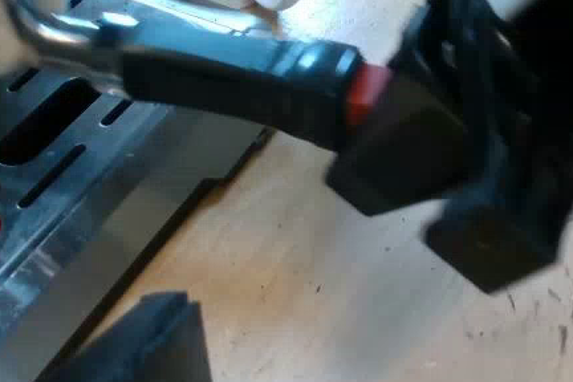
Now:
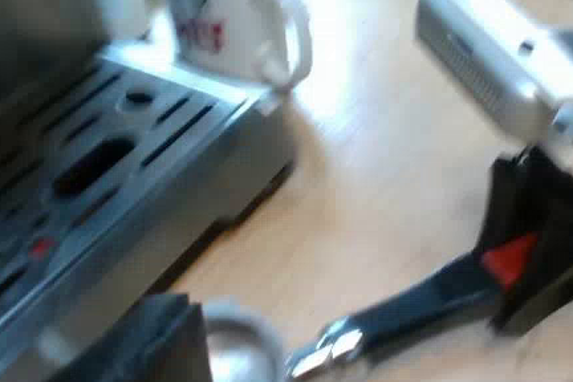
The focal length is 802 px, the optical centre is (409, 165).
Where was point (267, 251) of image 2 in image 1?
[263, 212]
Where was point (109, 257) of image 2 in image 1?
[77, 236]
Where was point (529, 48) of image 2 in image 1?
moved
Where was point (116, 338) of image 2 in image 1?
on the gripper
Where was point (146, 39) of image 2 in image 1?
out of view
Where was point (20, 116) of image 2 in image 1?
out of view
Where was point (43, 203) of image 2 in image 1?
out of view
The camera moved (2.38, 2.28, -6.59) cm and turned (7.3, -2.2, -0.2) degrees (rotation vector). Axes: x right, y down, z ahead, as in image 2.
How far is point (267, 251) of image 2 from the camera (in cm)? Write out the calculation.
Same point in image 1: (263, 212)
Lens distortion: small
With the camera's turn undone = (263, 212) rotated by (-7.3, 2.2, 0.2) degrees = (292, 315)
Shift in y = 315 − 251 = 64 px
Pixels from centre = 315 − 165 = 150 px
Depth = (focal length × move down − pixels from centre × move ahead) ÷ shift = (802 × 2.28 − 150 × (-6.59)) ÷ 64 = (1828.56 − (-988.5)) ÷ 64 = 2817.06 ÷ 64 = 44.0 cm
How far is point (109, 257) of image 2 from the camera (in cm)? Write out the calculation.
Same point in image 1: (77, 236)
Lens distortion: small
With the camera's turn undone = (77, 236) rotated by (-7.3, 2.2, 0.2) degrees = (106, 338)
Shift in y = 338 − 257 = 81 px
Pixels from centre = 338 − 165 = 173 px
Depth = (focal length × move down − pixels from centre × move ahead) ÷ shift = (802 × 2.28 − 173 × (-6.59)) ÷ 81 = (1828.56 − (-1140.07)) ÷ 81 = 2968.63 ÷ 81 = 36.6 cm
